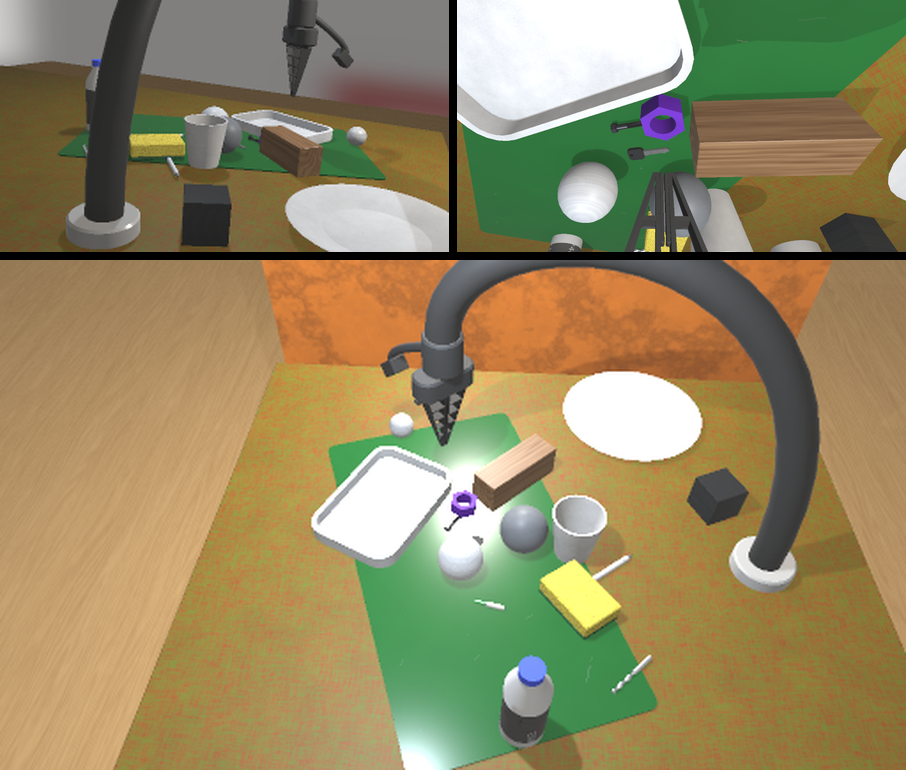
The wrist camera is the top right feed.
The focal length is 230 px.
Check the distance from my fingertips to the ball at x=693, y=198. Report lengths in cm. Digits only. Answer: 14.6
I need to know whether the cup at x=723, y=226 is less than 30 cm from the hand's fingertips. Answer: yes
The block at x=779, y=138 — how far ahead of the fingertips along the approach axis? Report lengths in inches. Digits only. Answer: 2.2
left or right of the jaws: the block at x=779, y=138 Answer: right
